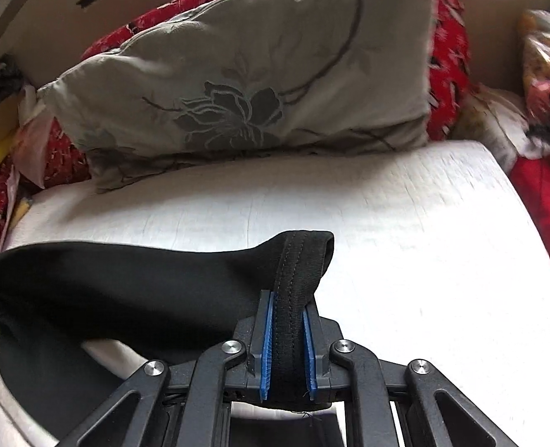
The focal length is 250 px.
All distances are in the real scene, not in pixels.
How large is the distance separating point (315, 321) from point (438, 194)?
10.07 inches

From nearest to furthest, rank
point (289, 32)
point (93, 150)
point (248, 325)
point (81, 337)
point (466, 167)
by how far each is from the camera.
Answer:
point (248, 325)
point (81, 337)
point (289, 32)
point (466, 167)
point (93, 150)

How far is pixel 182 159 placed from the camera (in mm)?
394

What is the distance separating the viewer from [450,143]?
331 mm

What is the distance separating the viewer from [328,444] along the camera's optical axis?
0.12 m

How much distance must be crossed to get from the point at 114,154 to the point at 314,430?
19.06 inches

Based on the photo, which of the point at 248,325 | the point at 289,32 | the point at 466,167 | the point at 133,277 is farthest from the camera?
the point at 466,167

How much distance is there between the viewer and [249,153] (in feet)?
1.22

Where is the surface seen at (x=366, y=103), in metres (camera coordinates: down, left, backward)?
(-0.148, -0.111, -0.272)

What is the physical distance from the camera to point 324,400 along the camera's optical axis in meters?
0.06

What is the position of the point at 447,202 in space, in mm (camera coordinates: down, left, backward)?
(-26, -202, -247)

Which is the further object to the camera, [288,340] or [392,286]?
[392,286]

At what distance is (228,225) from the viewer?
0.936 ft

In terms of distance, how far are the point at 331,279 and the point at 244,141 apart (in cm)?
23.1

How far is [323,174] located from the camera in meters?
0.32

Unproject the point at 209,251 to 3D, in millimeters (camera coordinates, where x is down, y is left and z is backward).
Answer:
(29, 71, -266)

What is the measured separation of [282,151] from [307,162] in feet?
0.14

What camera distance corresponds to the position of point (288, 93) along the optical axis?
0.28 metres

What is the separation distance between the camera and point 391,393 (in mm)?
60

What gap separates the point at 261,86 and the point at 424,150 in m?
0.25

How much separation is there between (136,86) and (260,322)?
0.34 meters

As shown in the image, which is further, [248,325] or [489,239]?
[489,239]

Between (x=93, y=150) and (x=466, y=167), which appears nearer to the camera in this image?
(x=466, y=167)
